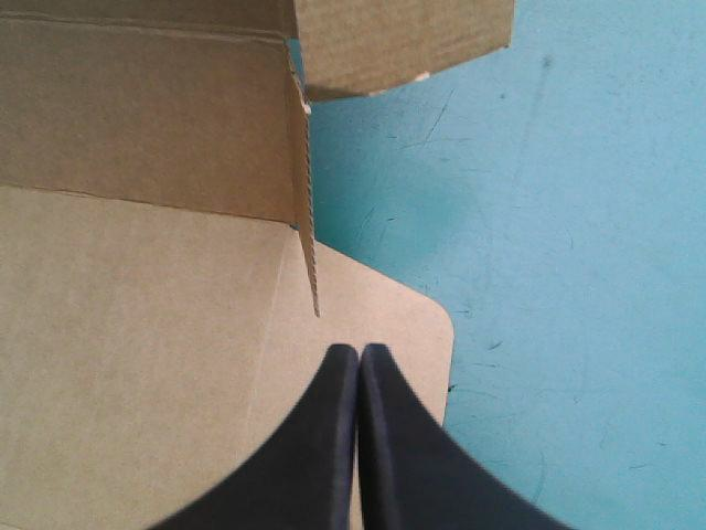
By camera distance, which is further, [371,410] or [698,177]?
[698,177]

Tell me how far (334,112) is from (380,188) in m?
0.06

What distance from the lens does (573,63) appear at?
34.6 centimetres

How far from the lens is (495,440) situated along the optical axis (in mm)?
277

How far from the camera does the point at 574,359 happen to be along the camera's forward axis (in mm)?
286

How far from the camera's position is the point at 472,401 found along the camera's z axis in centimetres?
28.4

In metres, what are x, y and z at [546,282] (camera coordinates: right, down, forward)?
(0.107, 0.024, 0.301)

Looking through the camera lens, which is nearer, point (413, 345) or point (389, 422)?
point (389, 422)

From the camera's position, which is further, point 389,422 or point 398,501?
point 389,422

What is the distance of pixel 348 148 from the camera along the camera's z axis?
0.34 meters

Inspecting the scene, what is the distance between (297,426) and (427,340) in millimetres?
218

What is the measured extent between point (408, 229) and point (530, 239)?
69 mm

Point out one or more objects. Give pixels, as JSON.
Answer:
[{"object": "board", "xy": [145, 332]}]

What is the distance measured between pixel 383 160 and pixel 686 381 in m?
0.20

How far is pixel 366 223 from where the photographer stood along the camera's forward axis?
324 millimetres

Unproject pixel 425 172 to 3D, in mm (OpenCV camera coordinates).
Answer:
(45, -41, 332)

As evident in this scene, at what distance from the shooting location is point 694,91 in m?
0.33

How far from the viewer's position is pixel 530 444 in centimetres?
27.4
